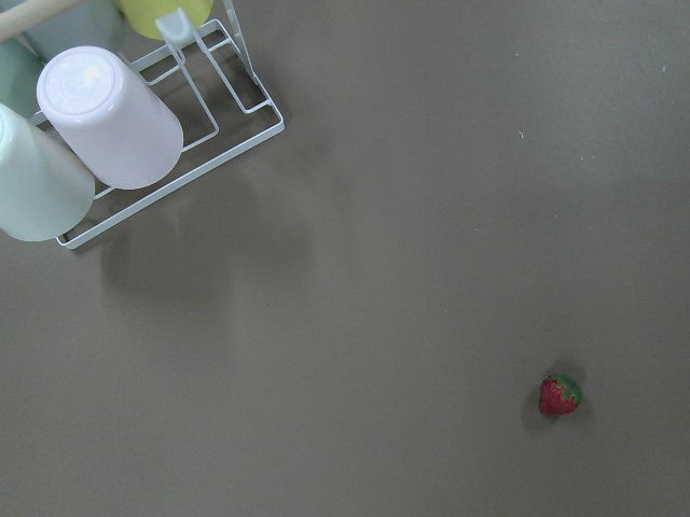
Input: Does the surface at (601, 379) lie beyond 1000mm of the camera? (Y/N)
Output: N
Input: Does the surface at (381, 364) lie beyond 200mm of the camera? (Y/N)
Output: Y
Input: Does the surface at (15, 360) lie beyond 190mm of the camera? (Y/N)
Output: Y
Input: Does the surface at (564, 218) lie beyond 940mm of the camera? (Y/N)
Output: N
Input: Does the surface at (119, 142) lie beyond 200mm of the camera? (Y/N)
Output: Y
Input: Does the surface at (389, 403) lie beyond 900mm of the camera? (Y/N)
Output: N
